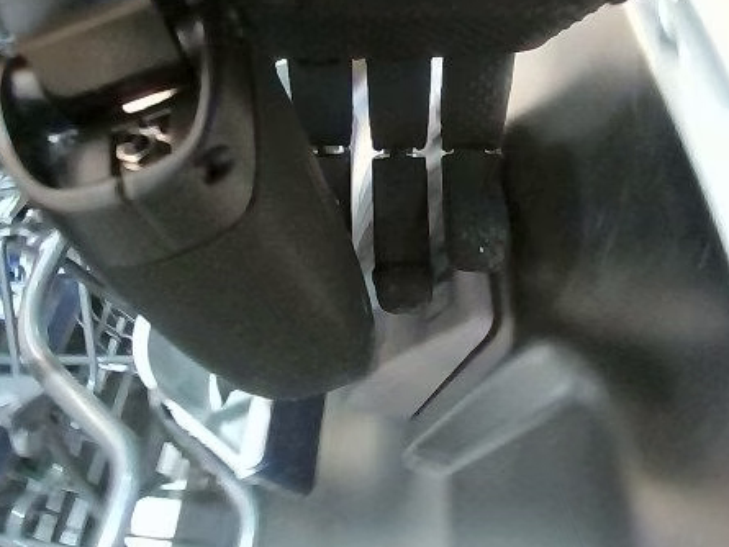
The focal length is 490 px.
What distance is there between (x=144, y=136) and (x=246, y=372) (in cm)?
4.0

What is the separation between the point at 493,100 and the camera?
109 millimetres

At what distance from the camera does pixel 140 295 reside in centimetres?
6.1

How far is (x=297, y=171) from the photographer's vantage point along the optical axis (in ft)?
0.21

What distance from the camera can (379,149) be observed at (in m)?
0.13

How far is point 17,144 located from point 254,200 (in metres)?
0.03

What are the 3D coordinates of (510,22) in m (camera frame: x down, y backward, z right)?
(-0.035, -0.068, 0.020)

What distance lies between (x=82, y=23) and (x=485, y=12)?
0.05 m

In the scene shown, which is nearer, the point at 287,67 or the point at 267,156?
the point at 267,156

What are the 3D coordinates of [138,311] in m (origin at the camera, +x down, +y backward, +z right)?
(0.005, -0.066, -0.030)

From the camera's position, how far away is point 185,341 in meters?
0.07

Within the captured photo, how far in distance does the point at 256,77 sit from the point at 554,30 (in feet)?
0.15

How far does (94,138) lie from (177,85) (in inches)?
0.43

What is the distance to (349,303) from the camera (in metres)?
0.08

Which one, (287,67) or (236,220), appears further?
(287,67)

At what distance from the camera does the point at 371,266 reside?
0.13 m

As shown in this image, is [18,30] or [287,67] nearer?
[18,30]

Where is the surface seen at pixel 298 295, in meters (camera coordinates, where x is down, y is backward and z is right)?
(0.003, -0.069, -0.009)

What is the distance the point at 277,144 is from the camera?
0.06 metres

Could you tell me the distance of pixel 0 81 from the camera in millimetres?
52

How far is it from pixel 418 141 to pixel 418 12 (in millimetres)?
59
